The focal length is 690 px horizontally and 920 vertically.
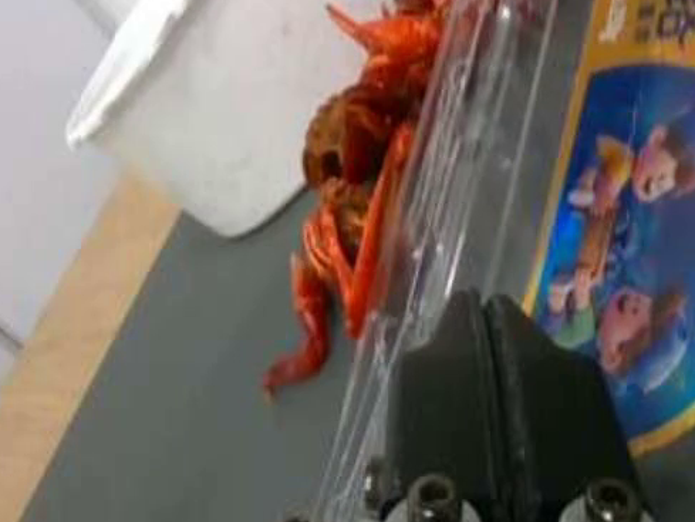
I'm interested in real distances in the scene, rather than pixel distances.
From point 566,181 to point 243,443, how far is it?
0.167 meters

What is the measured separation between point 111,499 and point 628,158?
0.970 feet

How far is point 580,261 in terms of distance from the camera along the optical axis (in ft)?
0.485

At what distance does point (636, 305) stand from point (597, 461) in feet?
0.155

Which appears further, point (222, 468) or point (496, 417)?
point (222, 468)

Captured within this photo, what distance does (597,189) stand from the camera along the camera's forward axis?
15.1 cm

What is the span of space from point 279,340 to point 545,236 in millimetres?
162

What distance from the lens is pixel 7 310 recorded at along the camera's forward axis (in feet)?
3.689

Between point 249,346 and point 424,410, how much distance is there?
216 millimetres

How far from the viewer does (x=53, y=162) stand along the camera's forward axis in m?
1.174

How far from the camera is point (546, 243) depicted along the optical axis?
0.514 feet

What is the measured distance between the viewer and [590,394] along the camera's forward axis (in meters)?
0.108

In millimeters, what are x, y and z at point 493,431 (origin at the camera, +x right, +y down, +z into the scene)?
(23, 20, 107)

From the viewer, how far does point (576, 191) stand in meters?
0.155

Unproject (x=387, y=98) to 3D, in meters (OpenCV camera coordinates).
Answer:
(0.016, -0.045, 0.261)

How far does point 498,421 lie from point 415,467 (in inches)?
0.63

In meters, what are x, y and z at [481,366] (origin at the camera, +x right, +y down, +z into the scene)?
(0.024, 0.014, 0.119)

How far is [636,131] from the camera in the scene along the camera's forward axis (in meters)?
0.150

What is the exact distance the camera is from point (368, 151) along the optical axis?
26.5 cm
